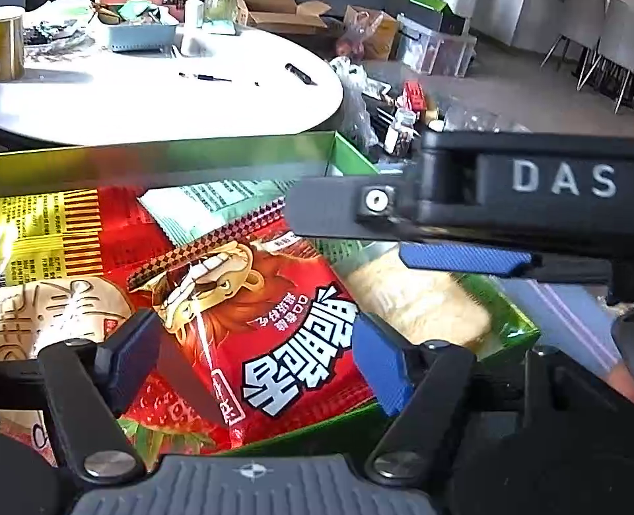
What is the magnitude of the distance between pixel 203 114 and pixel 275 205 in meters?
0.497

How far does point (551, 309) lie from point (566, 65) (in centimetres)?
468.3

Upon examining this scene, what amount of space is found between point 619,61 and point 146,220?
4230mm

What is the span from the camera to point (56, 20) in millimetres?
817

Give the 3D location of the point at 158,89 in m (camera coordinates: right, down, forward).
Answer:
(-0.250, -0.267, 0.728)

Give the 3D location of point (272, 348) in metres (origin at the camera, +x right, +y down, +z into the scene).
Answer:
(-0.017, 0.035, 0.189)

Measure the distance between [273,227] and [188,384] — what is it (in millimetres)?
87

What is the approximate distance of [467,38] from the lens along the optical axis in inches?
102.12

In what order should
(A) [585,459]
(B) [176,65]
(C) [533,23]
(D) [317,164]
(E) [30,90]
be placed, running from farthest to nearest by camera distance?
(C) [533,23]
(B) [176,65]
(E) [30,90]
(D) [317,164]
(A) [585,459]

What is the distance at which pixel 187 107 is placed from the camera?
692mm

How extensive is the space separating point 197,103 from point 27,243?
540 millimetres

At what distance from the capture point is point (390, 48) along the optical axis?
2.588 metres

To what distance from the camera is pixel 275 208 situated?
246mm

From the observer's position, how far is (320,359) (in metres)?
0.190

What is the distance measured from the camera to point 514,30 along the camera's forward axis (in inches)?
149.23

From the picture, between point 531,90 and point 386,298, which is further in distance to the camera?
point 531,90

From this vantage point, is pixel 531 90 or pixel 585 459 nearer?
pixel 585 459

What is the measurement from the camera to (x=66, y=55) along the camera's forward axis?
773 mm

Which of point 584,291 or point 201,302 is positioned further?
point 584,291

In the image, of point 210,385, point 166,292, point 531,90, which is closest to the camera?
point 210,385

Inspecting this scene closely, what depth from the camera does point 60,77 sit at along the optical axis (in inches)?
27.31

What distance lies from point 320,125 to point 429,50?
208.0 cm

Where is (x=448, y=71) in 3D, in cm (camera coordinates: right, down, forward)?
(79.5, -106.5, 269.9)
